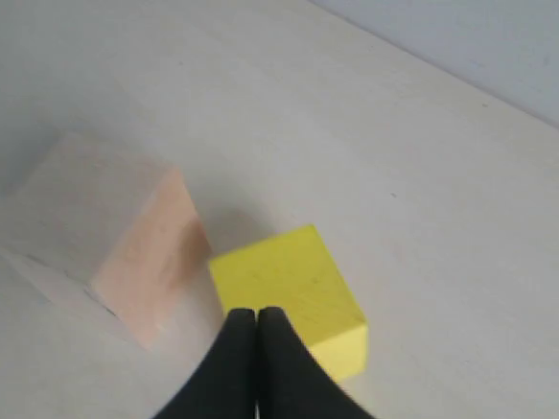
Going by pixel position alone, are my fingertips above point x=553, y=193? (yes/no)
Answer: No.
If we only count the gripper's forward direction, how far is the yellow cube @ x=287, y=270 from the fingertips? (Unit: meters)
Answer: About 0.108 m.
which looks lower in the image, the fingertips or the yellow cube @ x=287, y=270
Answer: In the image, the fingertips appear lower than the yellow cube @ x=287, y=270.
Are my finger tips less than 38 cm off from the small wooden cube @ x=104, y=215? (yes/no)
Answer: Yes
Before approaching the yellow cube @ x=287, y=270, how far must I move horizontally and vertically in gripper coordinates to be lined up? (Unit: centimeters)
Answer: The in-plane displacement from the gripper axis to the yellow cube @ x=287, y=270 amounts to 1.8 cm to the right and 3.5 cm down.
